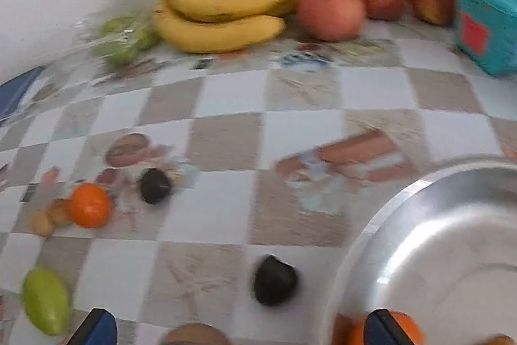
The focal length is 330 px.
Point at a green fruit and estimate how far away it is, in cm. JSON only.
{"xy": [44, 293], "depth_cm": 20.6}
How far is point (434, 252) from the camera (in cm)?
17.9
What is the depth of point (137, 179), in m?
0.28
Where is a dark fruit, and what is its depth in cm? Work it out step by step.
Position in the image: (276, 280)
Opposite edges: (262, 304), (285, 263)
Apparent span = √((285 − 262)² + (304 − 263)²) = 47 px
True span ≈ 2.7 cm
Depth = focal length × true span ÷ apparent span = 330 × 2.7 ÷ 47 = 19.0 cm
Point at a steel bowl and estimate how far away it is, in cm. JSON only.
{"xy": [487, 246], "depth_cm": 16.9}
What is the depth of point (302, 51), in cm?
30.9
